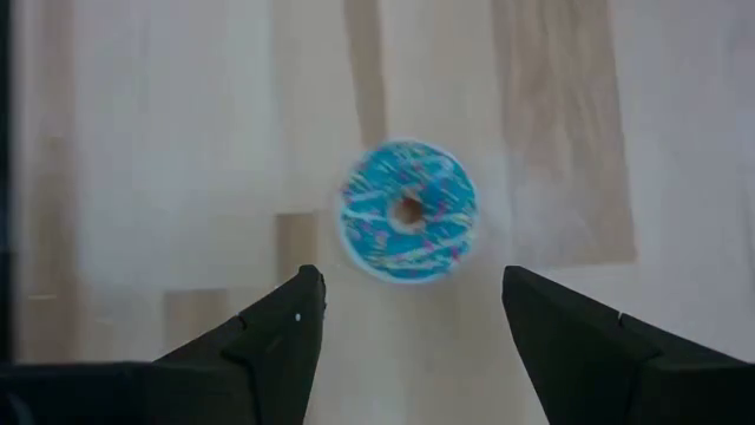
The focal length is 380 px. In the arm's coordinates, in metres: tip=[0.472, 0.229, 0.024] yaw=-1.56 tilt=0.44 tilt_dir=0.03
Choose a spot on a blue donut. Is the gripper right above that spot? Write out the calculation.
Blue donut: pixel (405, 253)
Spot straight below the gripper: (412, 276)
Error right in the image ~ -0.002 m
Error up in the image ~ 0.007 m
Image right, in the arm's axes = (cos(yaw), sin(yaw)) = (cos(-1.56), sin(-1.56)) = (0.011, -1.000)
Image up, in the arm's axes = (-sin(yaw), cos(yaw)) = (1.000, 0.011)
Move = error right * image right + error up * image up = -0.002 * (0.011, -1.000) + 0.007 * (1.000, 0.011) = (0.007, 0.002) m
Target = tip + move = (0.472, 0.229) + (0.007, 0.002) = (0.479, 0.231) m
Distance to move = sqrt(0.007**2 + 0.002**2) = 0.007 m
Lined up (within 0.02 m)? 0.007 < 0.02, so yes
